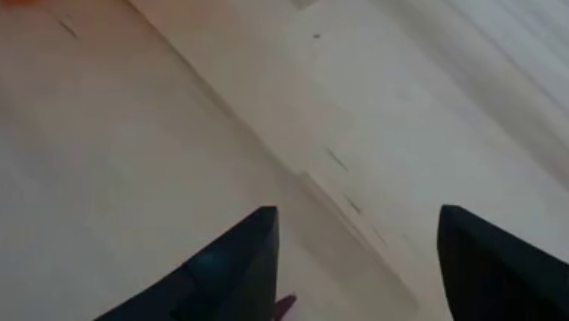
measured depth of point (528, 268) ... 71 mm
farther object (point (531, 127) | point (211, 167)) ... point (531, 127)
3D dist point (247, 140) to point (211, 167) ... 20 mm
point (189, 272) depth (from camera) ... 73 mm
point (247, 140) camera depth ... 207 mm
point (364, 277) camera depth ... 192 mm
